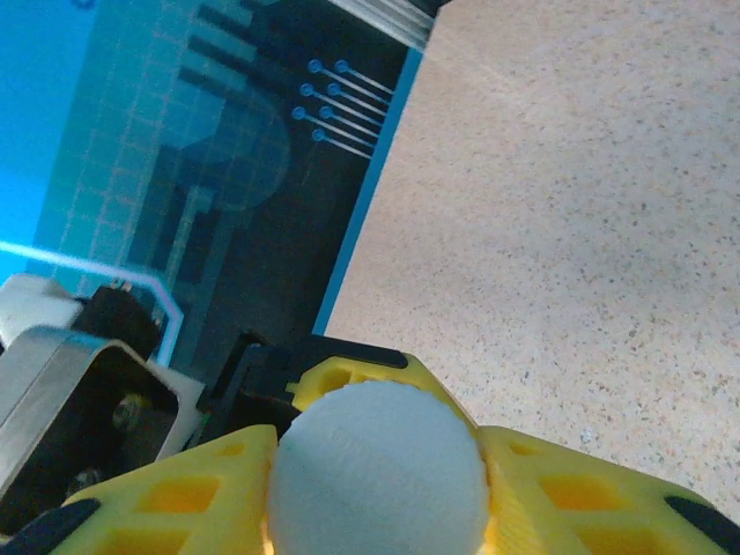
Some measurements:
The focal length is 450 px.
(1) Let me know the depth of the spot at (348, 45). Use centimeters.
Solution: 69.4 centimeters
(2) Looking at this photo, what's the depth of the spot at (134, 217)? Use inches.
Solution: 24.7 inches
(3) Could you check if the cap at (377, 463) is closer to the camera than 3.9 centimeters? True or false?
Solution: false
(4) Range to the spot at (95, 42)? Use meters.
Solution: 0.567 meters
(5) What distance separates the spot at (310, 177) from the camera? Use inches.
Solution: 28.2 inches
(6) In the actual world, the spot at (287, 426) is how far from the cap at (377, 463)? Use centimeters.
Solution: 7.8 centimeters
